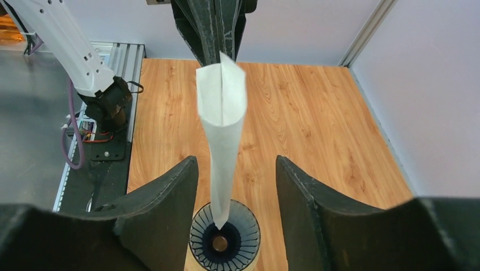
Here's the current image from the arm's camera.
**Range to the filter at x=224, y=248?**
~37 cm

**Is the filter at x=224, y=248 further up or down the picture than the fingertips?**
down

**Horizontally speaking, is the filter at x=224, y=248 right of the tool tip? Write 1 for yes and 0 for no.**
0

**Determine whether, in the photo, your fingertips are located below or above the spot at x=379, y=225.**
above

